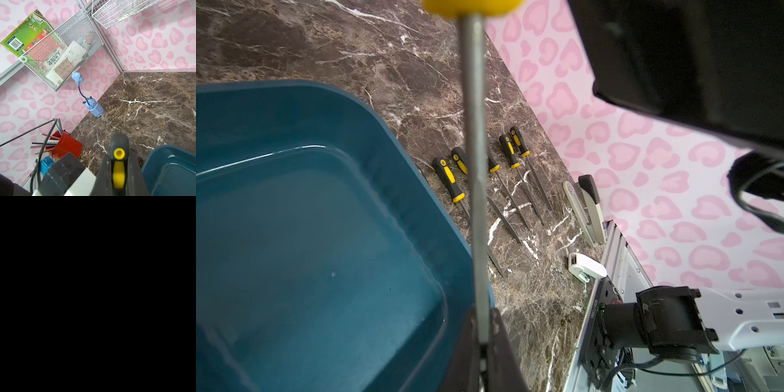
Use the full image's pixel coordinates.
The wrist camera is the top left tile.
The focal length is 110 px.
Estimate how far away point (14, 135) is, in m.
0.538
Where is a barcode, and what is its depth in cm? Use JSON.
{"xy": [16, 44], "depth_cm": 43.7}
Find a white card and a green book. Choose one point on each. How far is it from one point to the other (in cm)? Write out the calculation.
White card: pixel (54, 59), depth ≈ 50.3 cm
Green book: pixel (26, 32), depth ≈ 44.5 cm
Difference across the image ≈ 11.7 cm
Depth difference = 50.3 − 44.5 = 5.8 cm
Straight-line distance = √(difference across the image² + depth difference²) = √(11.7² + 5.8²) = 13.1 cm
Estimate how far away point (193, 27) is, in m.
0.365
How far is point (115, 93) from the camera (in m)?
0.651
